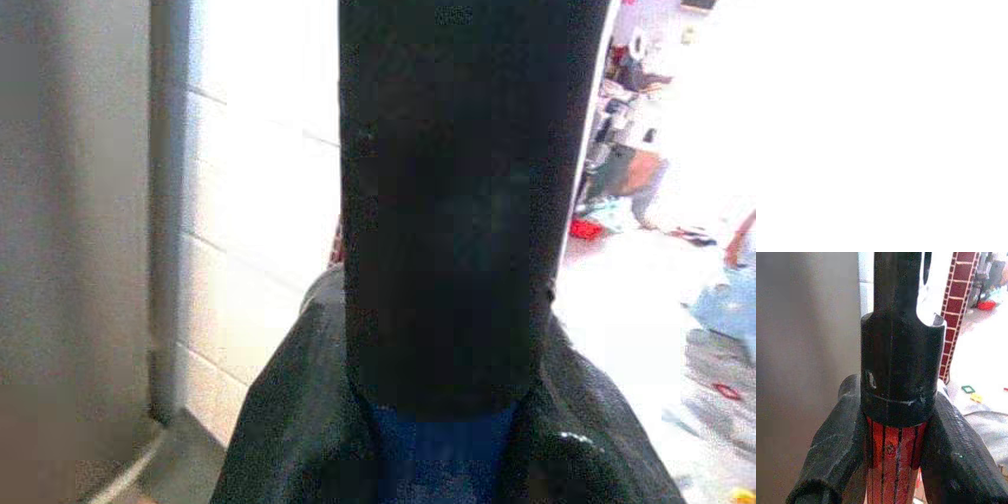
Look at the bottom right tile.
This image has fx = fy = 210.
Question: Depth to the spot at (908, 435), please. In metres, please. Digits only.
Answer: 0.068

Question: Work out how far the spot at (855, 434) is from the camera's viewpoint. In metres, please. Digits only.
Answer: 0.061

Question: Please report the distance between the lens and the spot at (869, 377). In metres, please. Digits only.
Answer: 0.061

